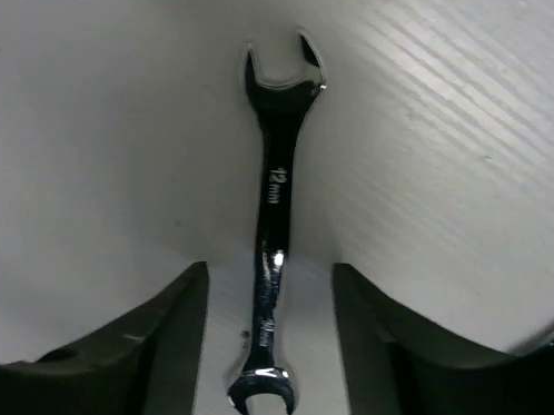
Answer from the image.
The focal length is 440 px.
- I want to know how far the spot at column 228, row 91 is from the camera. Measure in centimeters. Use a full sentence.
- The camera sees the spot at column 228, row 91 at a depth of 12.9 centimeters.
- I want to know how far the spot at column 438, row 115 is from the camera. Measure in centimeters. Use a full sentence.
- The camera sees the spot at column 438, row 115 at a depth of 12.8 centimeters.
- I want to know how far the spot at column 292, row 189 is from the camera. Measure in centimeters. Use a full sentence.
- The camera sees the spot at column 292, row 189 at a depth of 14.1 centimeters.
- I want to know how far the spot at column 77, row 292 is from the camera. Measure in centimeters. Use a full sentence.
- The camera sees the spot at column 77, row 292 at a depth of 16.5 centimeters.
- I want to know how far the spot at column 404, row 3 is from the camera. Measure in centimeters. Use a full sentence.
- The camera sees the spot at column 404, row 3 at a depth of 11.6 centimeters.
- I want to know how far the spot at column 122, row 52 is from the camera. Measure in centimeters. Use a full sentence.
- The camera sees the spot at column 122, row 52 at a depth of 12.6 centimeters.
- What's the distance to the spot at column 468, row 210 from the camera position? Measure in centimeters. Use a full sentence.
- Relative to the camera, the spot at column 468, row 210 sits at a depth of 14.0 centimeters.
